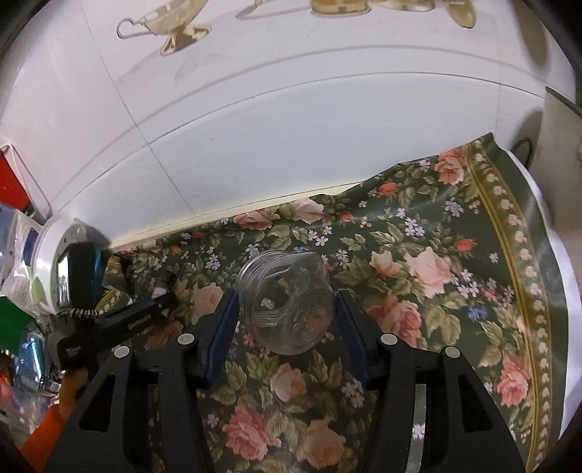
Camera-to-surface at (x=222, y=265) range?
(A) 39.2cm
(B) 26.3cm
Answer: B
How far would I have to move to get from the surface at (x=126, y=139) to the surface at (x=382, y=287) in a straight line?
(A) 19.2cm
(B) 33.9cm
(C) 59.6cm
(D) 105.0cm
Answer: B
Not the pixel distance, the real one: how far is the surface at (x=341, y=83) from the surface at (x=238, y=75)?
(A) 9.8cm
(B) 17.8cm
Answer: A
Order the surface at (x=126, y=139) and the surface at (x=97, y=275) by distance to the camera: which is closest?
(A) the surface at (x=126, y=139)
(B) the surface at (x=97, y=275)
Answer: A
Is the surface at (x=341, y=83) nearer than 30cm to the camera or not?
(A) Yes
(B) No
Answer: A
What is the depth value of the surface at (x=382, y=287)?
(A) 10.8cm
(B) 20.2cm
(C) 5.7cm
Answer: B
